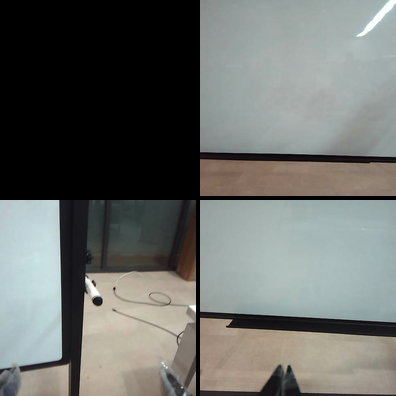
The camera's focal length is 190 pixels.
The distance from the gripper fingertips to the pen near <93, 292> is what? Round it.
7 inches

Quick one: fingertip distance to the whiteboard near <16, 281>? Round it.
9 inches

